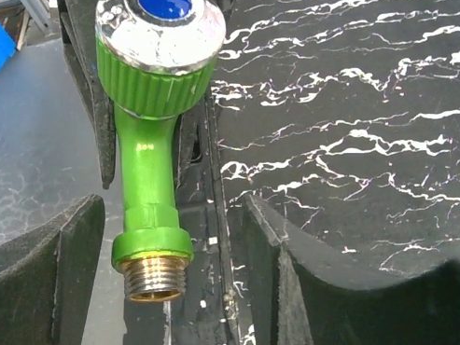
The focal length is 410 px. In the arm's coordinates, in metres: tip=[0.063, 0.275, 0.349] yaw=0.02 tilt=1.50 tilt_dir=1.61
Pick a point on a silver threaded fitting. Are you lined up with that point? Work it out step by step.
Silver threaded fitting: at (154, 274)
Where the gripper would land if lowered straight down: (170, 203)
Gap right in the image ~ -0.003 m
Gap up in the image ~ -0.029 m
Image right, in the arm's axes = (cos(yaw), sin(yaw)) = (cos(0.02), sin(0.02)) = (1.000, 0.020)
Image up, in the arm's axes = (-sin(yaw), cos(yaw)) = (-0.020, 1.000)
Move = gap right * image right + gap up * image up = -0.003 * (1.000, 0.020) + (-0.029) * (-0.020, 1.000) = (-0.002, -0.029) m
Target = tip + move = (0.063, 0.275) + (-0.002, -0.029) = (0.061, 0.246) m
Length of the move = sqrt((-0.002)**2 + (-0.029)**2) = 0.029 m
Lined up (within 0.02 m)? 0.029 >= 0.02, so no
